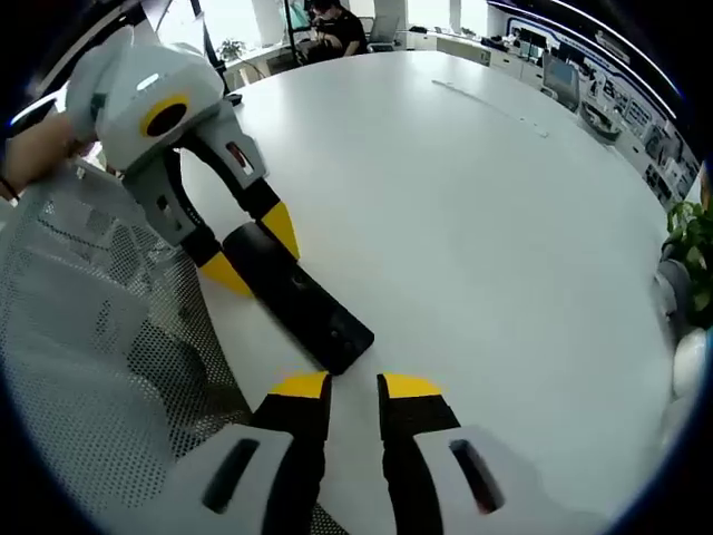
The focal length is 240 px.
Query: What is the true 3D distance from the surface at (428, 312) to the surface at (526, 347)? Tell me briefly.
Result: Approximately 8.6cm.
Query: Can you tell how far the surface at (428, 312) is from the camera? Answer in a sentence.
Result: That's 15.7cm.
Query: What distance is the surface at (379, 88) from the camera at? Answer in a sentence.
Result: The camera is 37.8cm from the surface at (379, 88).
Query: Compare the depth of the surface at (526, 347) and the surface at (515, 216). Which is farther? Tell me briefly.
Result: Probably the surface at (515, 216).
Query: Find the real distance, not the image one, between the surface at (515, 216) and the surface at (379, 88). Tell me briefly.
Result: Best guess: 38.2cm.
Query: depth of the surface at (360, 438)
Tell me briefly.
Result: Roughly 11.9cm.
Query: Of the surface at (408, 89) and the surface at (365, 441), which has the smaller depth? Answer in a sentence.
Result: The surface at (365, 441) is nearer.
